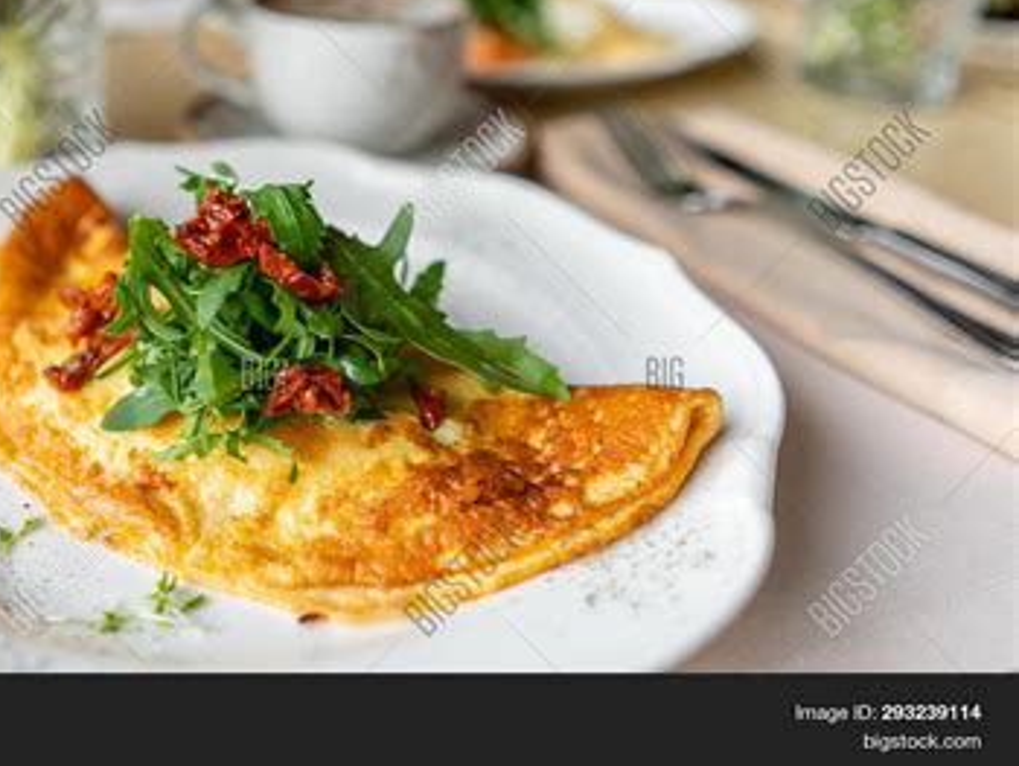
Query: Find the depth of the fresh herb garnish near [283, 321]. (in centimetres)
Result: about 61.4 centimetres
Query: The fresh herb garnish near [283, 321] — how long is it in centimetres?
Result: about 12.6 centimetres
Query: 10 centimetres wide hole, the fresh herb garnish near [283, 321] pass or not
Reply YES or NO.
Result: YES
Query: Compute the depth of the omelette in camera coordinates. (in centimetres)
Result: about 60.5 centimetres
Query: between the white ceramic plate near [647, 10] and the white coffee cup near [342, 59] which is further from camera
Result: the white ceramic plate
